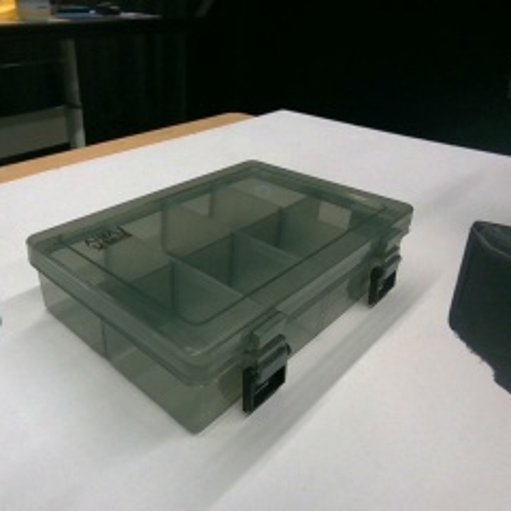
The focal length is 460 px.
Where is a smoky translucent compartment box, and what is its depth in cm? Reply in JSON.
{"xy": [199, 277], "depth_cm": 23.0}
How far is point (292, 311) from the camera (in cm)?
21.0
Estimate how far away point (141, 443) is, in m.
0.192
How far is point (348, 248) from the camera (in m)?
0.243
